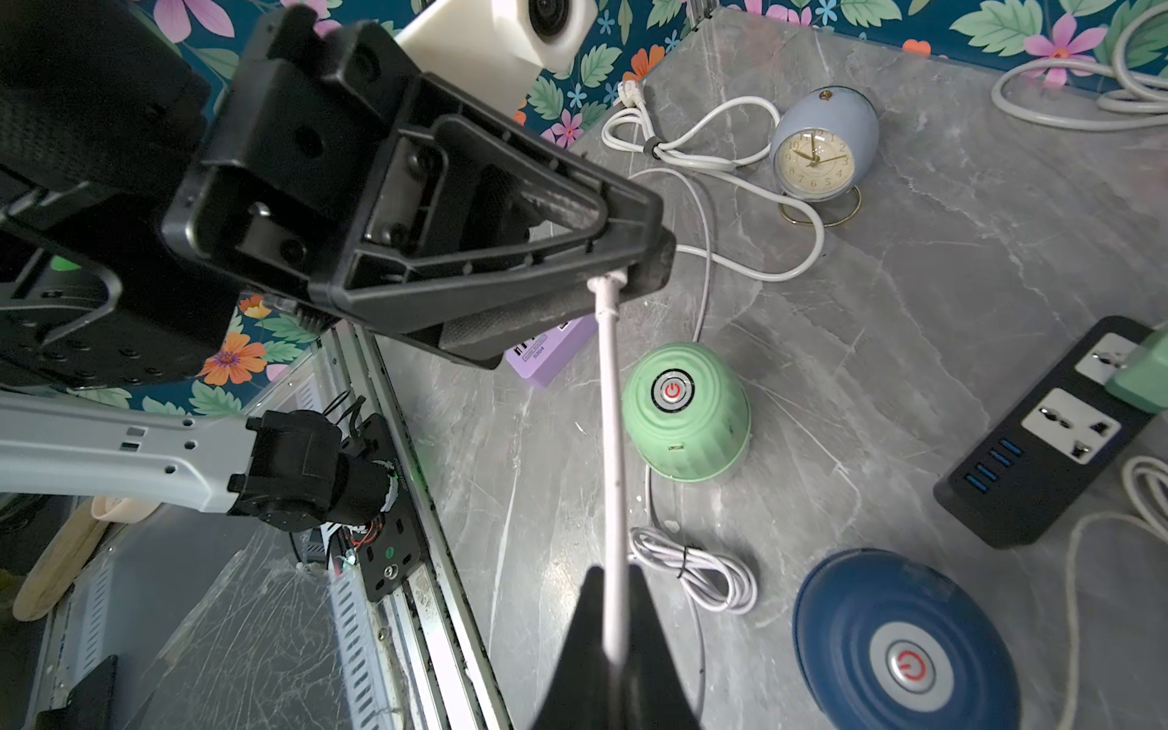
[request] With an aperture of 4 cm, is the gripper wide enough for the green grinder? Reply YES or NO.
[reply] NO
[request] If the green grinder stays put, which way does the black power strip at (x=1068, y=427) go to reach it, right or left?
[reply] Left
